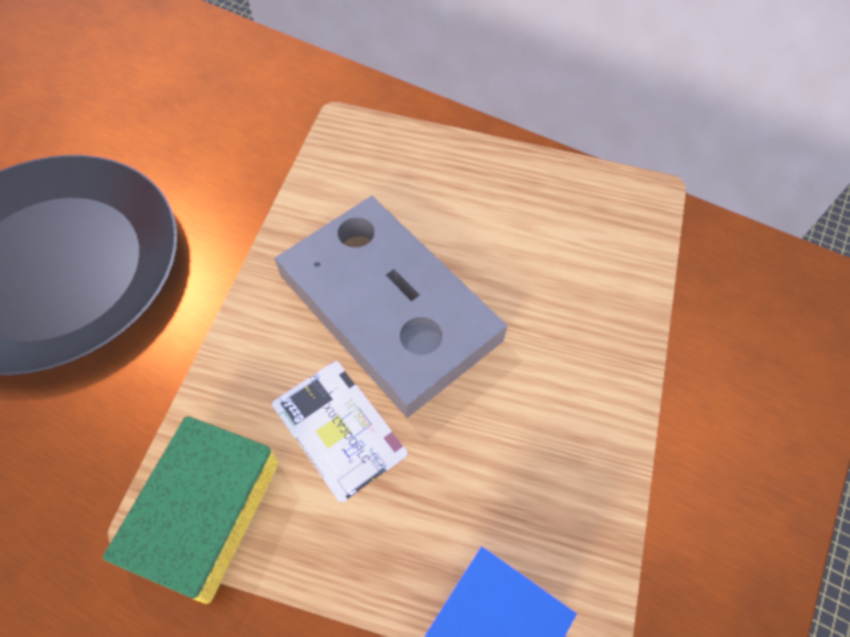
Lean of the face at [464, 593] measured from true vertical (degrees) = 90
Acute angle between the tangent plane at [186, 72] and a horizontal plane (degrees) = 0
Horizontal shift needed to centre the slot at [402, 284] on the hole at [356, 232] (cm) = 6
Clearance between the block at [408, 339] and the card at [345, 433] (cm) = 1
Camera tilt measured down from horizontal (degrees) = 61
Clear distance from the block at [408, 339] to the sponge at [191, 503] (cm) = 8
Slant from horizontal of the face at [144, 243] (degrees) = 20
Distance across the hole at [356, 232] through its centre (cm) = 3
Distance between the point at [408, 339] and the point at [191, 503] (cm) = 17
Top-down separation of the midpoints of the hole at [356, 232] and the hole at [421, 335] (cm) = 10
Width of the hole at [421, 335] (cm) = 3
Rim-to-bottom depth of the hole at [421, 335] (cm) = 1
